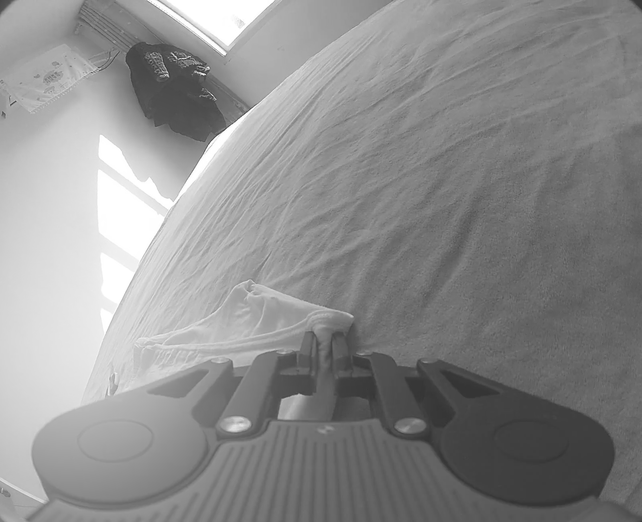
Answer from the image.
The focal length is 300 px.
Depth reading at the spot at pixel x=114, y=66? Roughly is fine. ~6 ft.
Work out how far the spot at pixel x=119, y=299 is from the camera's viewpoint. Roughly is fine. ~5 ft.
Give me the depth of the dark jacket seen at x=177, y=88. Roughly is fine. ~6 ft.
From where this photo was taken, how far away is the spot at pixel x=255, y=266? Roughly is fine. ~1 ft.
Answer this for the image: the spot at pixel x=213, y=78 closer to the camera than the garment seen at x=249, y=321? Nope.
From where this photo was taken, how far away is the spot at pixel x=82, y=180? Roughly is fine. ~5 ft.
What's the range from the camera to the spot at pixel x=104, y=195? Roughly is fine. ~5 ft.
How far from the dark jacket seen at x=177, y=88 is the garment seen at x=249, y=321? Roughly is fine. ~8 ft.
